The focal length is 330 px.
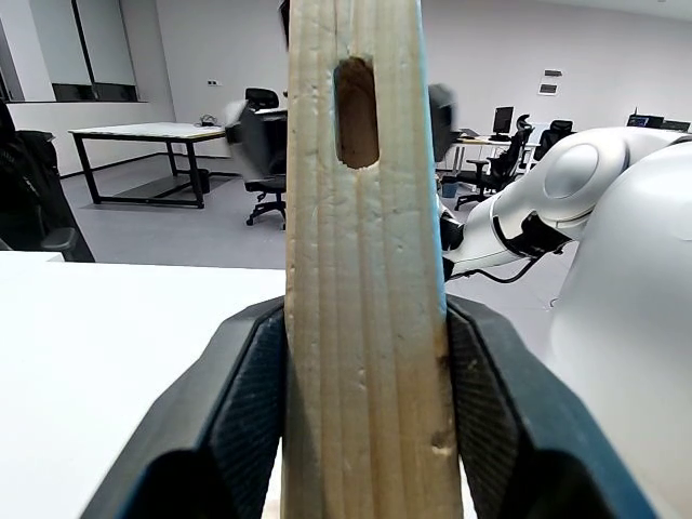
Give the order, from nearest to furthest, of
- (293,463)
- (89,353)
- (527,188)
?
(293,463), (527,188), (89,353)

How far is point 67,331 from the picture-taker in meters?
0.49

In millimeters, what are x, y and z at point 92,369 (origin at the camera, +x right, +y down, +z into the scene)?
(-349, 117, 433)

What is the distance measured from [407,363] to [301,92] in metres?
0.08

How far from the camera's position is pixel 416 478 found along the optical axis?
0.249ft

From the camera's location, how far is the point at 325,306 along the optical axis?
8.0 cm

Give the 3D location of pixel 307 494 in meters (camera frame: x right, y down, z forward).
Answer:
(-0.011, 0.048, 0.074)

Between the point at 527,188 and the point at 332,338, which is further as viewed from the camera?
the point at 527,188

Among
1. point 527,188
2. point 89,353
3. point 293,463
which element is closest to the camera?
point 293,463

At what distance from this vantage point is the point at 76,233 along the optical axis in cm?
109.5

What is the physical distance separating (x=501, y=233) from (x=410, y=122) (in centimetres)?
33.1

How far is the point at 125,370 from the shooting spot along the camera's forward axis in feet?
1.43

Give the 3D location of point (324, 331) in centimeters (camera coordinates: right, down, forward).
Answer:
(-0.8, 1.2, 7.9)

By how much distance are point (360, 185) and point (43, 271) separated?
32.76 inches

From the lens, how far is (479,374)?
6.4 centimetres

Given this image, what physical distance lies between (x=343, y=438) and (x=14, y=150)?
5.227 ft

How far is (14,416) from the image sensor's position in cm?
36.3

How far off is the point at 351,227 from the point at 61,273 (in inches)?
31.67

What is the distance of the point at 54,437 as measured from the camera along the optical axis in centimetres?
34.6

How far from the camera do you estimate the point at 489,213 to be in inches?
15.36

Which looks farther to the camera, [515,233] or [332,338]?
[515,233]

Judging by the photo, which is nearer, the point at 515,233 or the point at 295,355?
the point at 295,355
